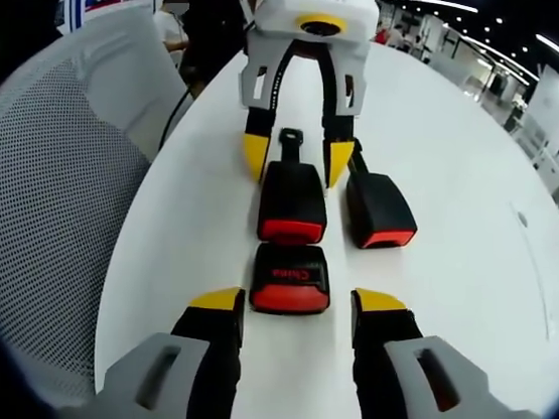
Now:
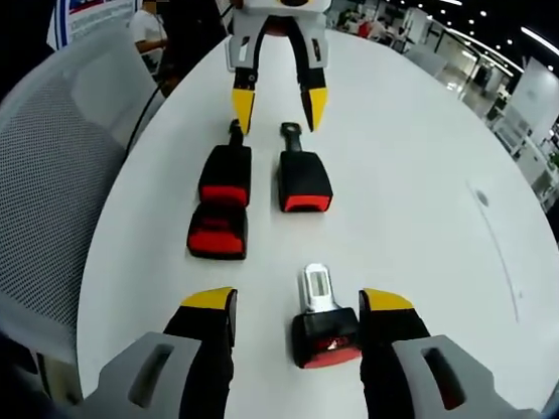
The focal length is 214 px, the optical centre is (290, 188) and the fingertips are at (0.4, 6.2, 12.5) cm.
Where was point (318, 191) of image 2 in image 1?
[403, 225]
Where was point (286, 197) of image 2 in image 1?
[368, 234]
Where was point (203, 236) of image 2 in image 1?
[274, 291]
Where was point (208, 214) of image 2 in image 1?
[277, 263]
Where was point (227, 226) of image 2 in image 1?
[304, 277]
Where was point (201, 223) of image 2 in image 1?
[270, 274]
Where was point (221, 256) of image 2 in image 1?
[295, 312]
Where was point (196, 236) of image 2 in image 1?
[264, 291]
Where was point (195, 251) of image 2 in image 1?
[263, 309]
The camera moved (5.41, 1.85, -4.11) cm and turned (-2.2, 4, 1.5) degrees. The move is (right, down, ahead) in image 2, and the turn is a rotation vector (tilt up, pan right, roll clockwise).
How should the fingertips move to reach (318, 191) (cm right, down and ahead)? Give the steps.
In image 1: (403, 225)
Lens distortion: too large to triangulate
Depth ≈ 20.3 cm
Right of the camera = (x − centre x) × depth ÷ focal length = (318 − 290) × 20.3 ÷ 214 = 2.7 cm
Down from the camera = (y − centre y) × depth ÷ focal length = (191 − 188) × 20.3 ÷ 214 = 0.3 cm
From the fingertips = (right, down, depth) − fingertips = (2.7, 0.3, 20.3) − (0.4, 6.2, 12.5) = (2.3, -5.9, 7.8) cm
Is that point where the fingertips would close? no
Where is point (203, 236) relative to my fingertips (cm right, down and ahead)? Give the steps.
In image 1: (274, 291)
Lens distortion: too large to triangulate
Depth ≈ 15.9 cm
Right of the camera ≈ -6.9 cm
Down from the camera ≈ 3.8 cm
From the fingertips = (right, down, depth) − fingertips = (-6.9, 3.8, 15.9) − (0.4, 6.2, 12.5) = (-7.3, -2.4, 3.4) cm
Is that point where the fingertips would close? no
